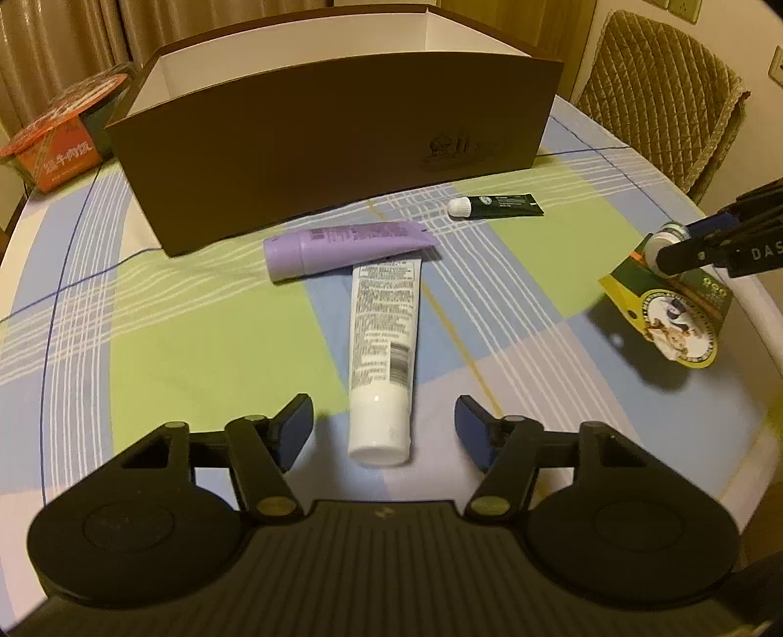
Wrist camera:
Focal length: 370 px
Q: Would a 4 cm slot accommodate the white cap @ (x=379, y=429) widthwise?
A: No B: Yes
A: B
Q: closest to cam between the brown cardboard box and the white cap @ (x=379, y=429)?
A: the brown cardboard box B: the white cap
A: B
